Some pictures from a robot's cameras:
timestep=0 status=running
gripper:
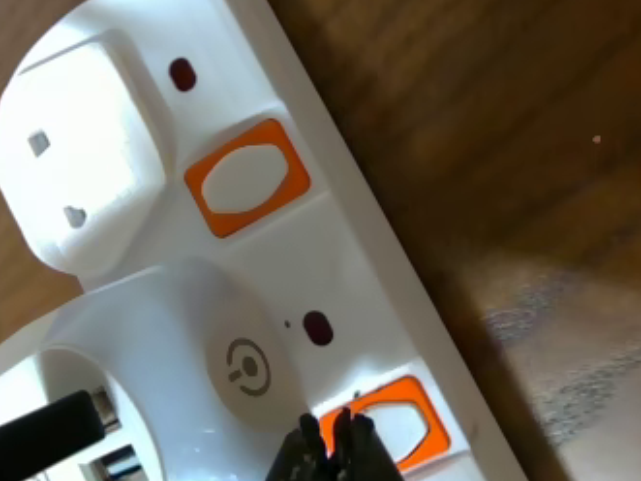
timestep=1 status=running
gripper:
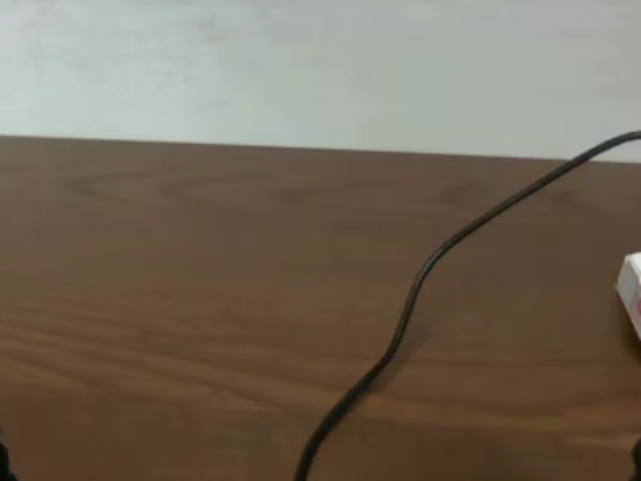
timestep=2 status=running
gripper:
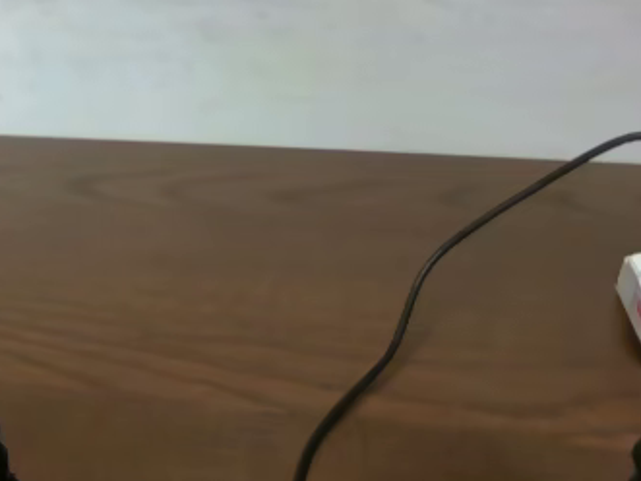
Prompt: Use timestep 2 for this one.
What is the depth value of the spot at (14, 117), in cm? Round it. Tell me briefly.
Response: It's roughly 67 centimeters from the lens.

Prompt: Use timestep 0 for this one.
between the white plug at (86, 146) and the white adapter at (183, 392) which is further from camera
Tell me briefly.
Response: The white plug is the more distant one.

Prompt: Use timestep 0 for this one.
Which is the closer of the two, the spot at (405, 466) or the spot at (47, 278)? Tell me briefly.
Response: I'd say the spot at (405, 466).

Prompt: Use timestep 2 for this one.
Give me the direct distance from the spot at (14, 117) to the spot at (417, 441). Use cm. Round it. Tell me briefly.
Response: 57 centimeters or so.

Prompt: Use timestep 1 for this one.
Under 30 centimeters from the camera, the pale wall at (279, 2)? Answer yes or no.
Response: no

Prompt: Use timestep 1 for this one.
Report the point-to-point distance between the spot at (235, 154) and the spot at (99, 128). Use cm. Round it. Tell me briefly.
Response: roughly 15 centimeters

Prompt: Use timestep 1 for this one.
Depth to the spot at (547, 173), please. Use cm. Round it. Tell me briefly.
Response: 57 centimeters.

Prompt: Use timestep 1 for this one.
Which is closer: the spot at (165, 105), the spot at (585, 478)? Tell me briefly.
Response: The spot at (585, 478), I think.

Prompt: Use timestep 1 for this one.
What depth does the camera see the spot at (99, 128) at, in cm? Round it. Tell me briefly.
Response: 66 centimeters from the camera.

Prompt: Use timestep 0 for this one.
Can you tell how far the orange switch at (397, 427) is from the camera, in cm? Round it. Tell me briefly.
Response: Its depth is about 12 centimeters.

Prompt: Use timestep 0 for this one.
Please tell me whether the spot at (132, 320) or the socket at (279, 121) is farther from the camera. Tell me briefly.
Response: That would be the socket at (279, 121).

